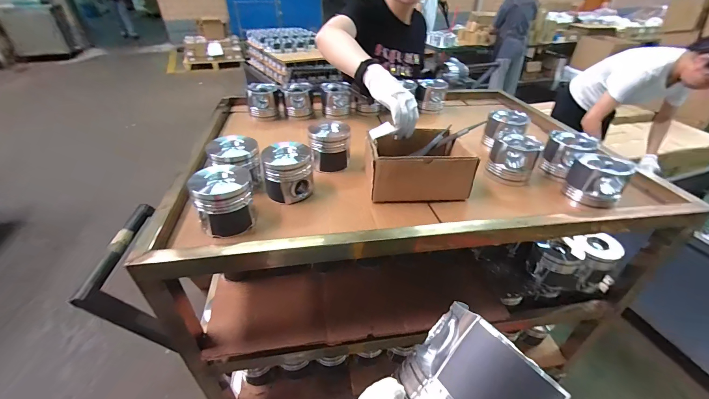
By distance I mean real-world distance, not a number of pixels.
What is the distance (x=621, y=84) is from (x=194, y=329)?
1.940m

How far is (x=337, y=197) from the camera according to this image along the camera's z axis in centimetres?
61.6

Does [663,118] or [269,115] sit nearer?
[269,115]

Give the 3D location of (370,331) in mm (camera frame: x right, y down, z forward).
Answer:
(31, 258, 597)

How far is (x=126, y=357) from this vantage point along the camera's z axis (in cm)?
143.0

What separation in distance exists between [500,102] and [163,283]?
3.628 ft

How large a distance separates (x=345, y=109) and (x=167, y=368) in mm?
1422

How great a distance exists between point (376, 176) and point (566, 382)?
155.1 cm

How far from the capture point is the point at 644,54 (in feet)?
4.635

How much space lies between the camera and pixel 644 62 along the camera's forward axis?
139.1cm

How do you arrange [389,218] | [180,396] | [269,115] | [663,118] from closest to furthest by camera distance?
1. [389,218]
2. [269,115]
3. [180,396]
4. [663,118]

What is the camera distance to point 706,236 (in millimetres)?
1520

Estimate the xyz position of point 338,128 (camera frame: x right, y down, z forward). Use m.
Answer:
(-0.035, -0.157, 0.677)

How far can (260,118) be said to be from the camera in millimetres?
938

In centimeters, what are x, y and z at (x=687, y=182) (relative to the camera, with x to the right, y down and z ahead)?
(183.8, -9.5, 168.4)

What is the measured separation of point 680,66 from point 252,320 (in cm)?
193.3

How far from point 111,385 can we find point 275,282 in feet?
4.296

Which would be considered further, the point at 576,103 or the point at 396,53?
the point at 576,103

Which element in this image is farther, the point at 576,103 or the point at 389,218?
the point at 576,103

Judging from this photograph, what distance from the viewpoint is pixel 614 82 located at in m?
1.445

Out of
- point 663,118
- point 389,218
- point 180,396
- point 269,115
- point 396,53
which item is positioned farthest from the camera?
point 663,118

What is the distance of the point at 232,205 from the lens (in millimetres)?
496

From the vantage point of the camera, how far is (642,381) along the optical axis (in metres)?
1.338
